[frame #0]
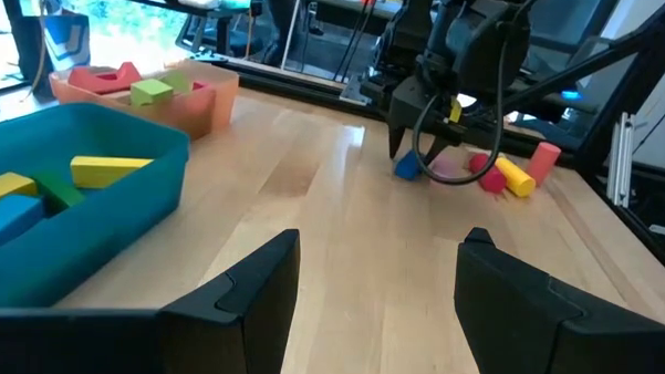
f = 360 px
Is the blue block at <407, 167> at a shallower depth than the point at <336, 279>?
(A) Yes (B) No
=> B
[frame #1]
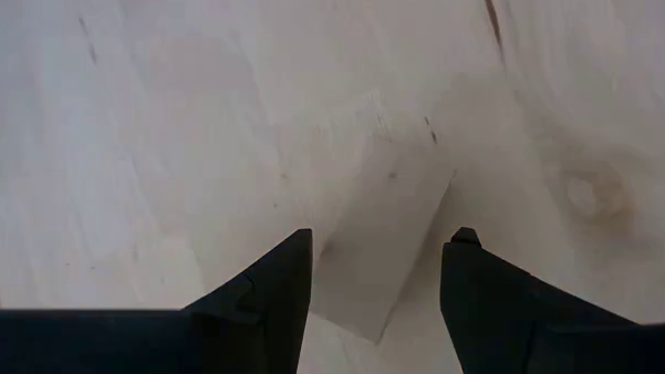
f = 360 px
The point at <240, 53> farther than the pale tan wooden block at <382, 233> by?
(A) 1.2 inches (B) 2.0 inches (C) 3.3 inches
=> A
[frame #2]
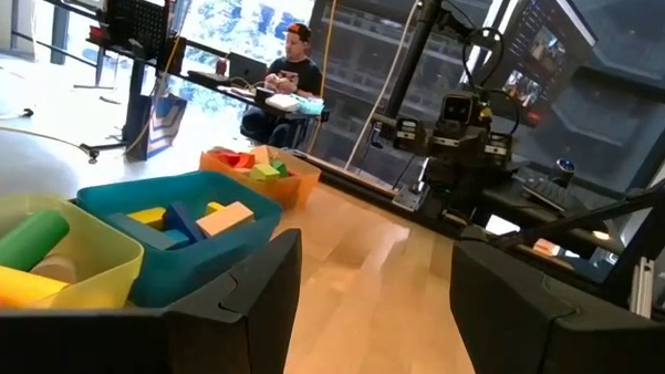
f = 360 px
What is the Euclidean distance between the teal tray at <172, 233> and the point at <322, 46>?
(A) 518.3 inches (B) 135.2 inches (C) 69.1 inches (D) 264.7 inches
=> B
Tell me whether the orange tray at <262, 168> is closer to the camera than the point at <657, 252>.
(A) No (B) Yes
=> B
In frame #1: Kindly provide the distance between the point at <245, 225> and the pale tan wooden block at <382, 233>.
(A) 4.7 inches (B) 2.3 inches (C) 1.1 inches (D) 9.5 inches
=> B
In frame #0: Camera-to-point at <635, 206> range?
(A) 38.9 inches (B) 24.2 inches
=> B
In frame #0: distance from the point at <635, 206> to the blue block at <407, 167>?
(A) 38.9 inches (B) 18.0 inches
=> B
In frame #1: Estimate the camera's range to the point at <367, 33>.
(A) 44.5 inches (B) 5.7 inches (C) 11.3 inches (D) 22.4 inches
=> B
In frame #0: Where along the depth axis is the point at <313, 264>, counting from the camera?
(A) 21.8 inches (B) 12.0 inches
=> B
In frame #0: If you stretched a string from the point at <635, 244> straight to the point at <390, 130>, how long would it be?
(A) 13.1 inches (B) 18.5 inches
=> A
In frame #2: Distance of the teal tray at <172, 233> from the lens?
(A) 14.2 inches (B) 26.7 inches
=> A
